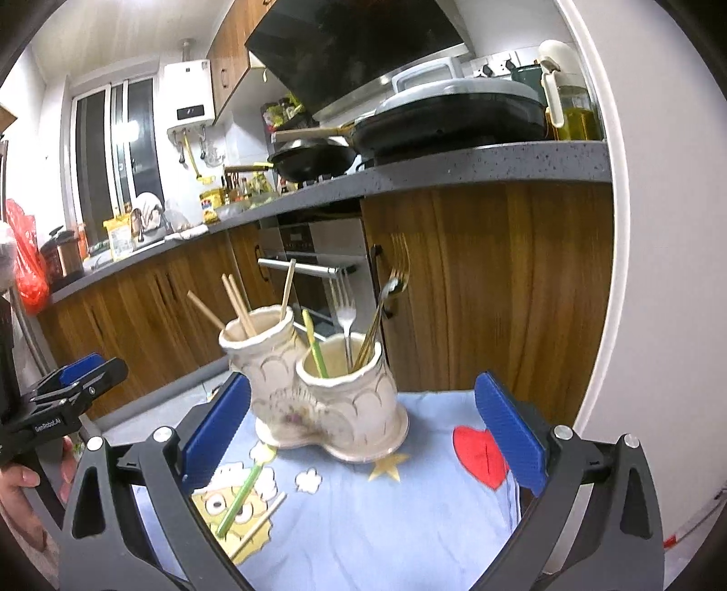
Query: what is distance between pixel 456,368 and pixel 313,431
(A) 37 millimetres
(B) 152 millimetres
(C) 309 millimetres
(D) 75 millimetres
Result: C
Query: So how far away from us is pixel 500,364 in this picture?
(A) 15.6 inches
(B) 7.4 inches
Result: A
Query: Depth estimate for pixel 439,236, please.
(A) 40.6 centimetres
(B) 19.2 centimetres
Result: A
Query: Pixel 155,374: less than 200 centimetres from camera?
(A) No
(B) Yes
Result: B
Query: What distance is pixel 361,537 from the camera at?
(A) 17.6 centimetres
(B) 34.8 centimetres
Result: A
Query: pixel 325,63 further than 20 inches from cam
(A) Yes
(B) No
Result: A
